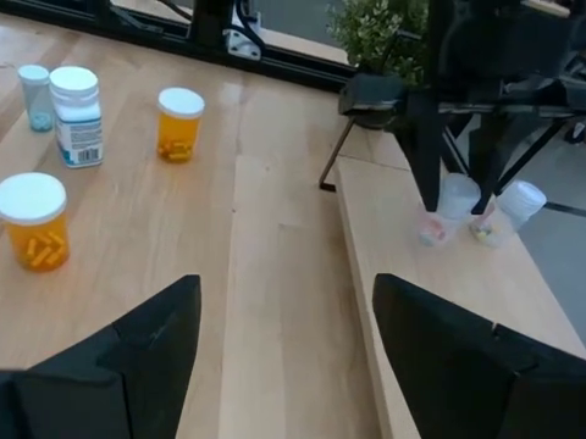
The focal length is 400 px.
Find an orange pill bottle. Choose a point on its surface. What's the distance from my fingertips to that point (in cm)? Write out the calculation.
Where the fingertips would meet: pixel (286, 287), depth ≈ 10.9 cm
Orange pill bottle: pixel (28, 199), depth ≈ 26.6 cm
Ahead = object depth − fingertip depth = 26.6 − 10.9 = 15.7 cm
Right of the fingertips ≈ -16.0 cm
Down from the fingertips ≈ -3.3 cm
Total distance = √(ahead² + right² + down²) = √(15.7² + (-16.0)² + (-3.3)²) = 22.7 cm
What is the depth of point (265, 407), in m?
0.28
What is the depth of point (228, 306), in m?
0.32
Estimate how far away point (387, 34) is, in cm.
44.0
